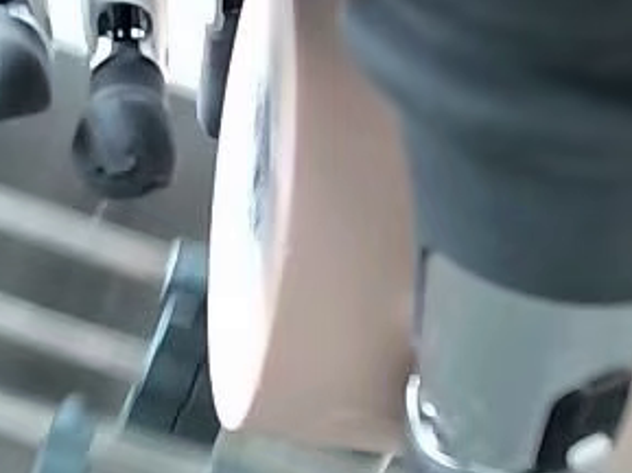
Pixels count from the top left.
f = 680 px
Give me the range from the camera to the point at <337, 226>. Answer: About 0.101 m
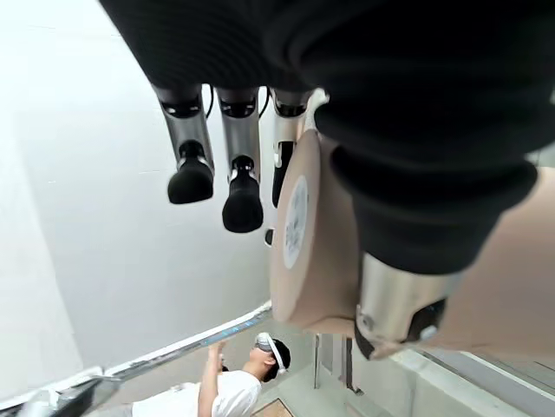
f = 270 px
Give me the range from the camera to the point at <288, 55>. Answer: About 0.062 m
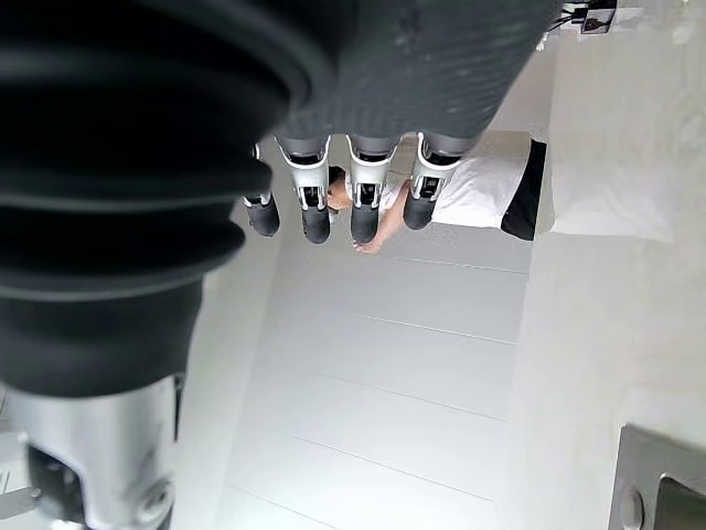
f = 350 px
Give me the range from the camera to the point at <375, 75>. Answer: About 0.082 m
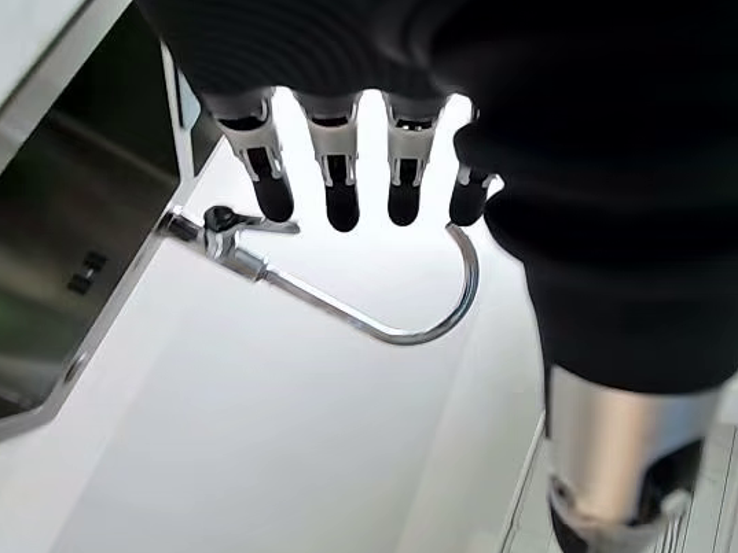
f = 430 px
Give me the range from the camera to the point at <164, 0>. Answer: About 0.074 m
